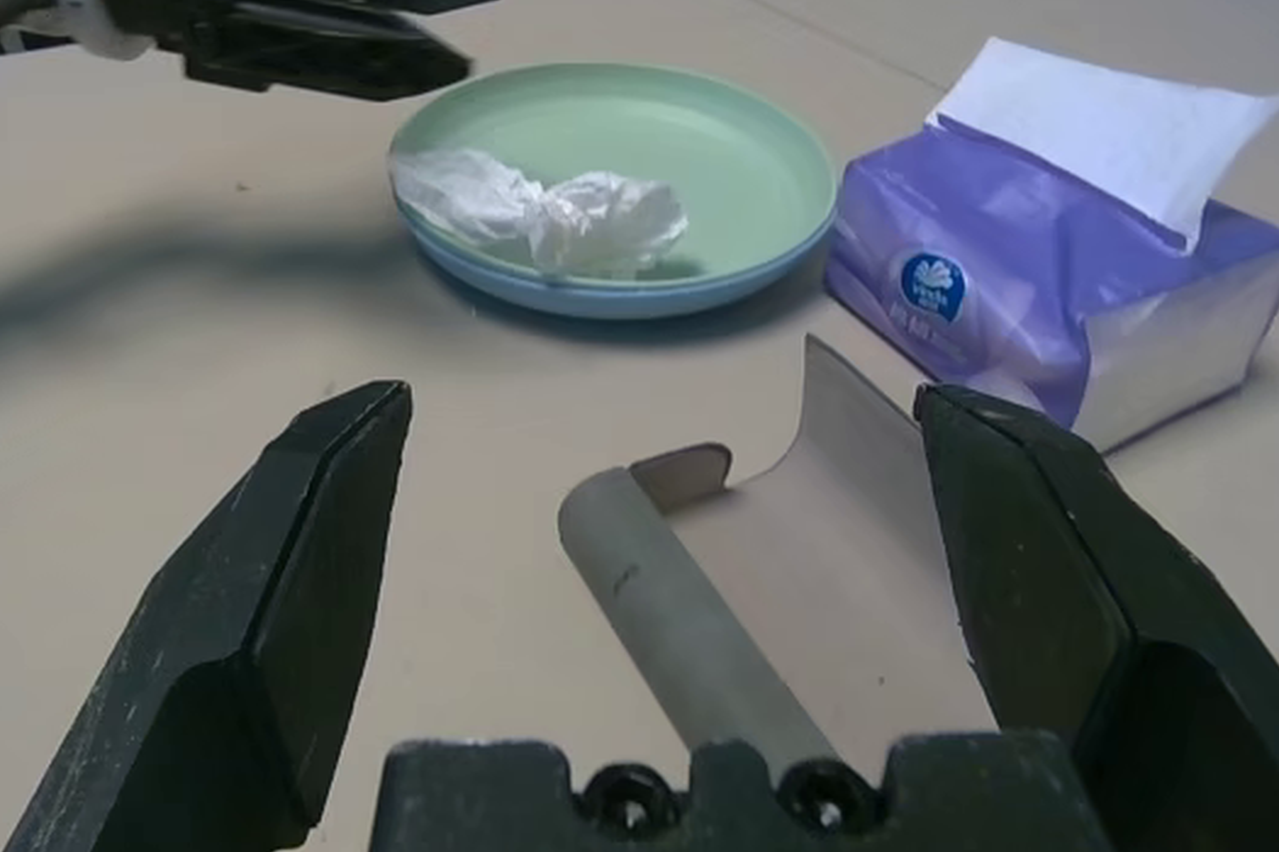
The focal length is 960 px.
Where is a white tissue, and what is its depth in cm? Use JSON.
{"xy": [598, 225], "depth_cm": 33.4}
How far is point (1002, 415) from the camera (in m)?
0.106
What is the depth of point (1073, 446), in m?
0.098
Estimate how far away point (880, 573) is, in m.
0.263
